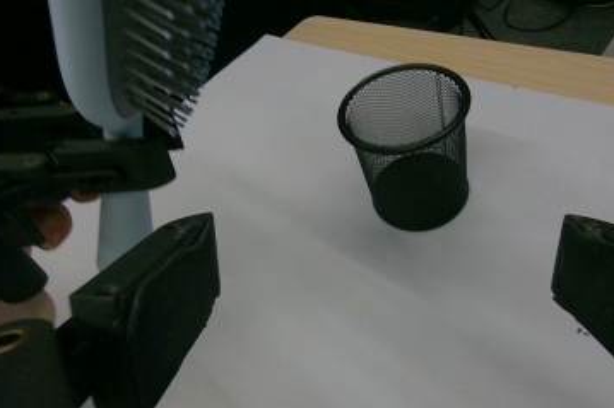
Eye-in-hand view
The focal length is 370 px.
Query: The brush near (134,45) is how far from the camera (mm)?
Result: 119 mm
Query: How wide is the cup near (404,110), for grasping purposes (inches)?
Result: 3.0 in
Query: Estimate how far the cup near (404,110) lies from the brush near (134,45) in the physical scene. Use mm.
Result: 220 mm
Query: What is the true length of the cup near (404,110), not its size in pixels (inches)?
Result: 5.0 in
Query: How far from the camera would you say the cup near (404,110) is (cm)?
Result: 30.5 cm
